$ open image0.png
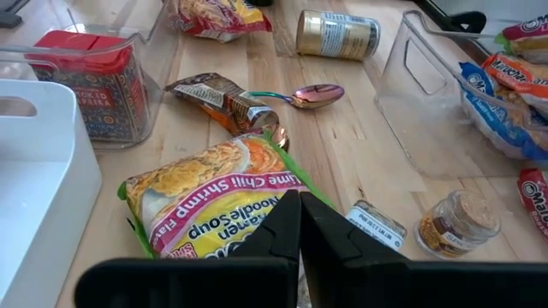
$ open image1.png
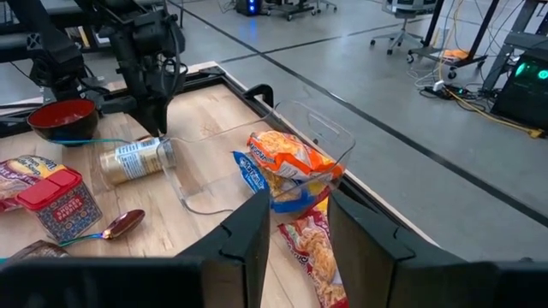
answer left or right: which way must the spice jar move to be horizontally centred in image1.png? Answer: right
